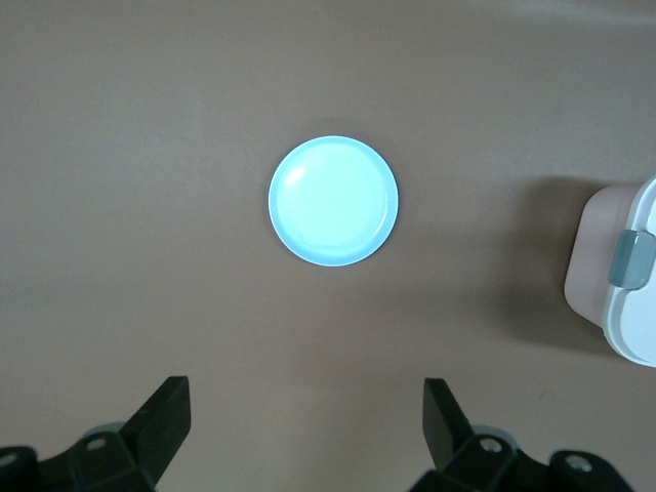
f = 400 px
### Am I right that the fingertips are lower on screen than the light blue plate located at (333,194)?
Yes.

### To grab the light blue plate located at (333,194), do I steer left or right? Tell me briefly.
Going by the photo, right.

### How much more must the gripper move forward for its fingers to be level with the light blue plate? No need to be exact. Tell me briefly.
17 in in the pointing direction.

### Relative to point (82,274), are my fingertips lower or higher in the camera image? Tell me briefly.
The fingertips are lower in the camera image.

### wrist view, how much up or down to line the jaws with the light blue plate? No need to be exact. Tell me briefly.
Shift 4 in up to line up.

